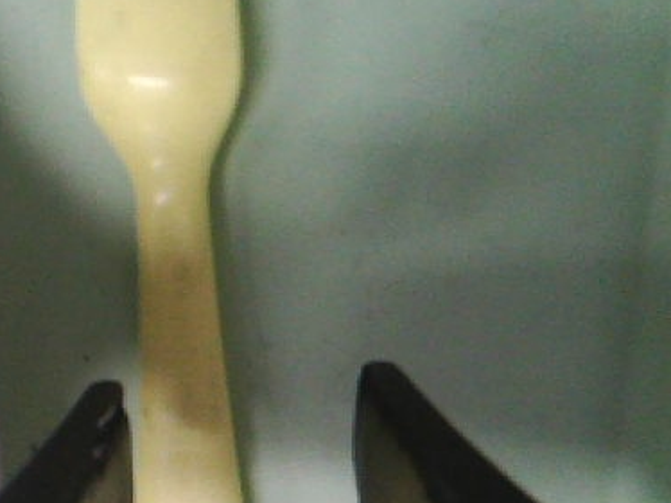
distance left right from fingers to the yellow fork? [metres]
left by 0.015
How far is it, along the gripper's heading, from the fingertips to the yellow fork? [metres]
0.040
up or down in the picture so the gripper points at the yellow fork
up
